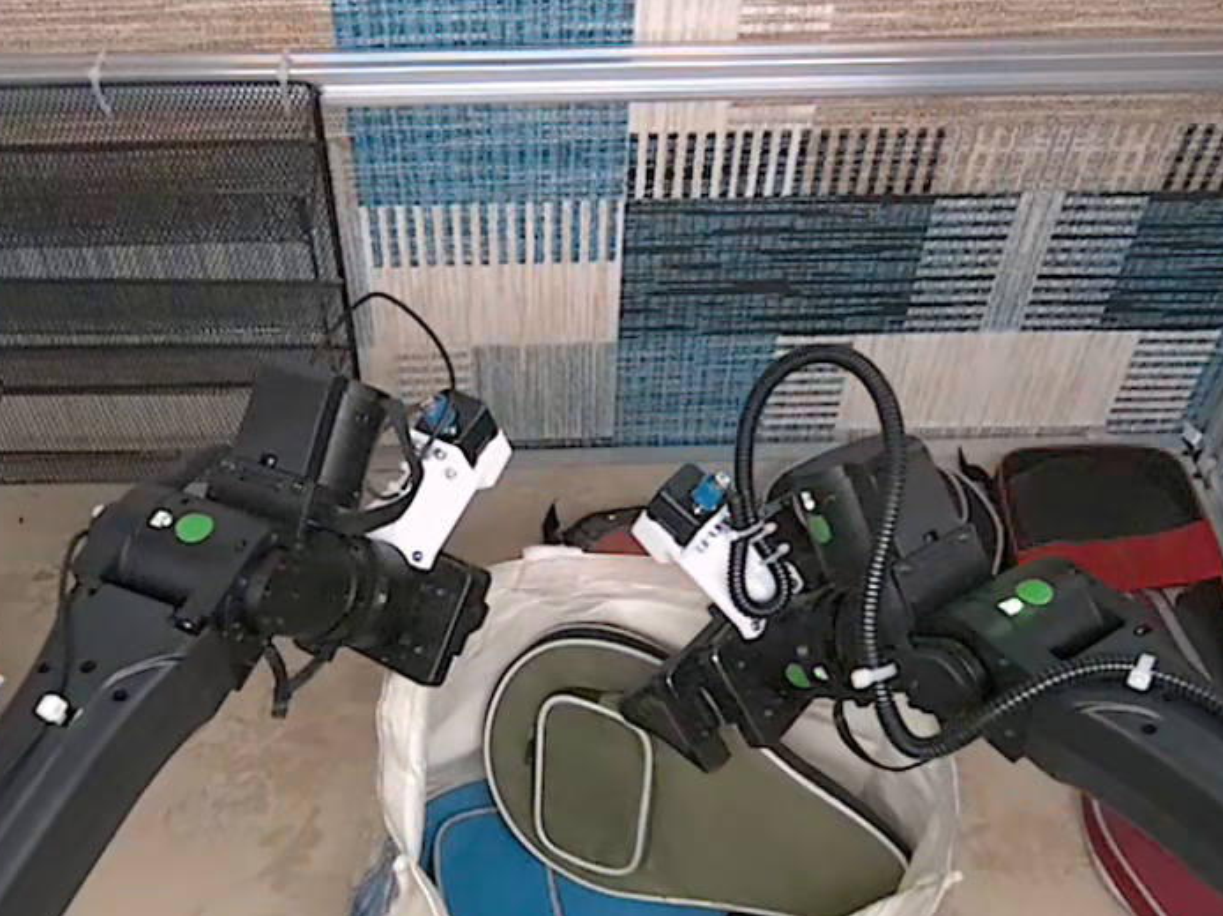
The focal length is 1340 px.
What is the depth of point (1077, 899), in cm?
96.0
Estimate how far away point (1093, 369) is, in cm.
121.1
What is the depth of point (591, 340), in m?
1.178
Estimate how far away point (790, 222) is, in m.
1.093
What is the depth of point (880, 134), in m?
1.030
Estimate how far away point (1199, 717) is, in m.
0.526
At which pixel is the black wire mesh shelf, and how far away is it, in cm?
(13, 221), 107.5 cm
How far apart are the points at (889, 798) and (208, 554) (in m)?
0.482
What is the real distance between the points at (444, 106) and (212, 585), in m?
0.595
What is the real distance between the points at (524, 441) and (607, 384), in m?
0.098
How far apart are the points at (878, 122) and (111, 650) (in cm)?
76.2
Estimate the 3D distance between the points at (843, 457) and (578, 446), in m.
0.623
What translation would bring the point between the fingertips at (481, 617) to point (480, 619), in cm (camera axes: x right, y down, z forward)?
-0.1, 0.1, -1.2
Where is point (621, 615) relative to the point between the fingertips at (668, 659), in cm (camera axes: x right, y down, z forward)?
-2.6, -2.6, 3.9
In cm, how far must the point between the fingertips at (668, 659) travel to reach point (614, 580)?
5.9
